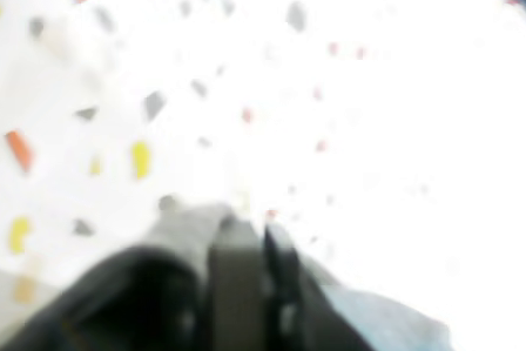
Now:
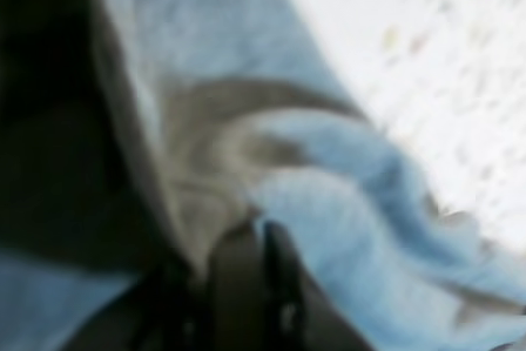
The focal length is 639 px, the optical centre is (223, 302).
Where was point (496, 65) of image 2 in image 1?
out of view
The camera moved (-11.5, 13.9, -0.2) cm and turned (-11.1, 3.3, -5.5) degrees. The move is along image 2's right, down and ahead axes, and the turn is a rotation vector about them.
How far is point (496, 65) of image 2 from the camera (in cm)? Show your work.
Match in image 1: out of view, so can't triangulate
Depth ≈ 36.4 cm
